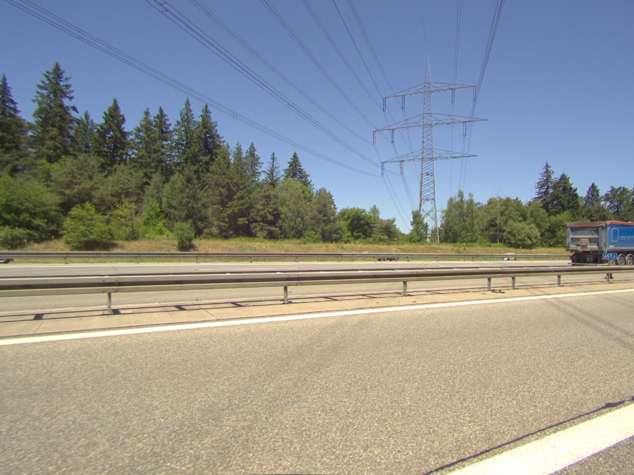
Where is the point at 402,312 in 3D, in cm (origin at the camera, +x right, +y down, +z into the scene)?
(186, 158, 869)

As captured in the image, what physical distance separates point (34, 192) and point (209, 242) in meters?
25.7

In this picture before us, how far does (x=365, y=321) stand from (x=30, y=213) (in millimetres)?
60788

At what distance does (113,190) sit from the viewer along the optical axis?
238 feet

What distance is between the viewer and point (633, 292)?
1330 cm

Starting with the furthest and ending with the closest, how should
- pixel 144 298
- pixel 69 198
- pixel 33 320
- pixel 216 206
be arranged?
pixel 216 206
pixel 69 198
pixel 144 298
pixel 33 320

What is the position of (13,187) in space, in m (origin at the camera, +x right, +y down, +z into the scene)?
(-41.37, -6.53, 50.98)

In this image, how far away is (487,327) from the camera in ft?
23.9

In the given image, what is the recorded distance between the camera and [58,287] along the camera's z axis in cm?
687

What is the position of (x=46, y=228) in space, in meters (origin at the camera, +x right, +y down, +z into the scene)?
(-38.32, -1.19, 53.31)

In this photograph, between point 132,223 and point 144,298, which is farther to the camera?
point 132,223

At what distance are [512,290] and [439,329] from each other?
7.43 meters

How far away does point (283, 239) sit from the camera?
77.7 meters

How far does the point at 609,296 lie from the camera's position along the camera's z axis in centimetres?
1228

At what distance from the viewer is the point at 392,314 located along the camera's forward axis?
846 cm

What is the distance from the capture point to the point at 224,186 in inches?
3070

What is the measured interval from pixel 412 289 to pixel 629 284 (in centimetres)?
972

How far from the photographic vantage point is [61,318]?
7.16 metres

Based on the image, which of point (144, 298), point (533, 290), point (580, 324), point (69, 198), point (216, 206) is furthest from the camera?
point (216, 206)

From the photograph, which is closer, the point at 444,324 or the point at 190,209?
the point at 444,324

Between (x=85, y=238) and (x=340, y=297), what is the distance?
52.9 m

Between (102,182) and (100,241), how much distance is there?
910 inches
